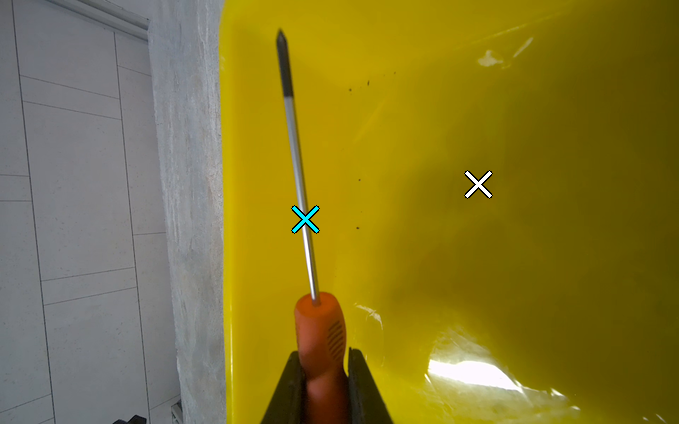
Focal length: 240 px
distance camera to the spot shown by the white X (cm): 10
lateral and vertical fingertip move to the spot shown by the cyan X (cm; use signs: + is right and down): -1, -6
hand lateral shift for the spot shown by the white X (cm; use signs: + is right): +6
